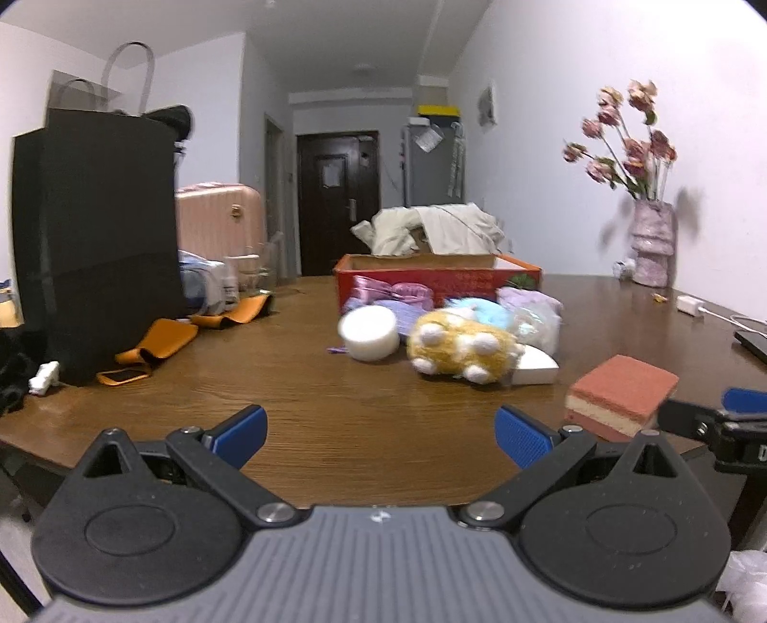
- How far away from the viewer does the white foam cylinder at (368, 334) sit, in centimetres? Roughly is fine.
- 37cm
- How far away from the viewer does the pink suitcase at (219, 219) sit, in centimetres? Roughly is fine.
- 70cm
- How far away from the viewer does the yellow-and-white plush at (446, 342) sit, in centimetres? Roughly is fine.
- 32cm
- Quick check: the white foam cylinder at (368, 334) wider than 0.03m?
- yes
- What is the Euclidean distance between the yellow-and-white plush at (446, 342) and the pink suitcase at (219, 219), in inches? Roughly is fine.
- 24in
